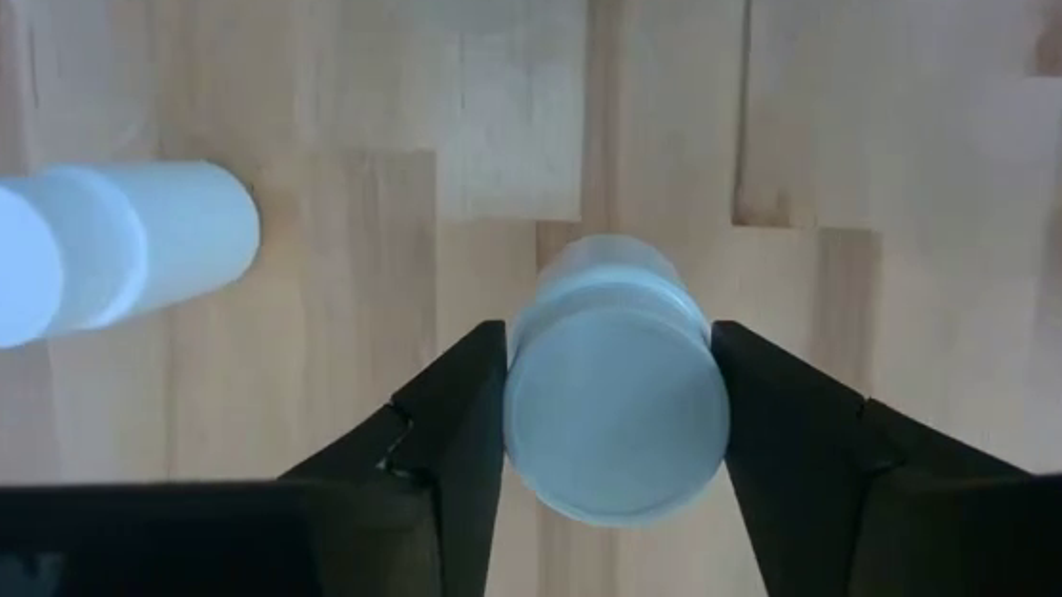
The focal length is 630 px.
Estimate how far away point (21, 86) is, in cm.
19.6
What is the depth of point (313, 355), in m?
0.200
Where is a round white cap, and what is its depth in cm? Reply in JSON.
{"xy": [8, 254], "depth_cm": 12.5}
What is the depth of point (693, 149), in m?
0.180
